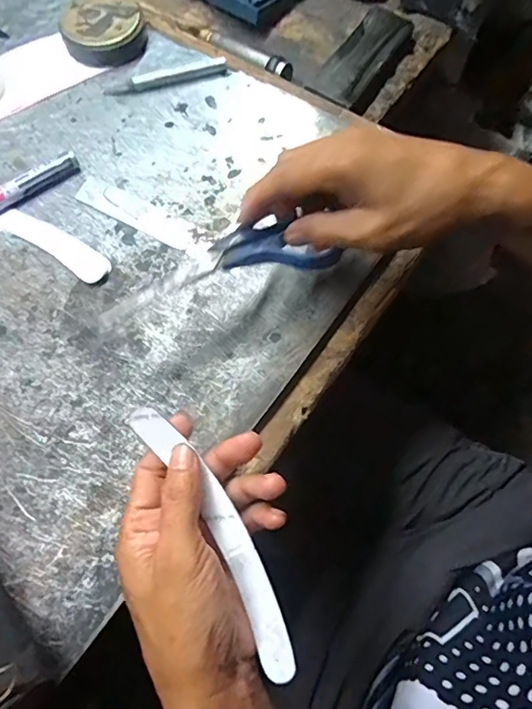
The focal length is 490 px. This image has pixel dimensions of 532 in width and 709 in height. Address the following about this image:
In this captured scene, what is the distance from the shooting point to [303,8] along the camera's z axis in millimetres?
542

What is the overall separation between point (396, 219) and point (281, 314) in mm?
118

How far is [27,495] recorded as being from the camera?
0.33m

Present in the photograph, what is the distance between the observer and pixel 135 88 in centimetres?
46.0

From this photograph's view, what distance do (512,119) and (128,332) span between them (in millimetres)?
793

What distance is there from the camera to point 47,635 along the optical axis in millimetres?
292

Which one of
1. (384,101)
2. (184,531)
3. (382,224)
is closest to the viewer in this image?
(184,531)

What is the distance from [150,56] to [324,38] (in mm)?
187

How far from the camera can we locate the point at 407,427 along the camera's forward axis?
1.690 ft

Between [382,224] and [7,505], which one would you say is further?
[7,505]

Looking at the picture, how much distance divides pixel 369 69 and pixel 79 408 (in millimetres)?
424

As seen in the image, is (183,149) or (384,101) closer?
(183,149)

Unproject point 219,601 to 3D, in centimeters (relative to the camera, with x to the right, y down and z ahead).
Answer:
(-2.3, 12.2, 24.0)

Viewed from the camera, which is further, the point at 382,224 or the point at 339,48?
the point at 339,48

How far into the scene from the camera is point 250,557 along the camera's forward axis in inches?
10.40

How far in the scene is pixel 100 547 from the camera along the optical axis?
31.1cm

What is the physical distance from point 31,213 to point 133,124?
12.1 cm

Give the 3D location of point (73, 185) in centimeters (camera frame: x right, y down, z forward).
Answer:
(-16.2, -14.2, 42.3)

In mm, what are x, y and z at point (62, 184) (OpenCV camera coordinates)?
(-172, -143, 424)

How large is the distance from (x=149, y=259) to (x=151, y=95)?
0.569 ft

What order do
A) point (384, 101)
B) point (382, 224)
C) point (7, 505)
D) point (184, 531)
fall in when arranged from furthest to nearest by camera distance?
point (384, 101) > point (7, 505) > point (382, 224) > point (184, 531)

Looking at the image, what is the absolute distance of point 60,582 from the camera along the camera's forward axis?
304mm
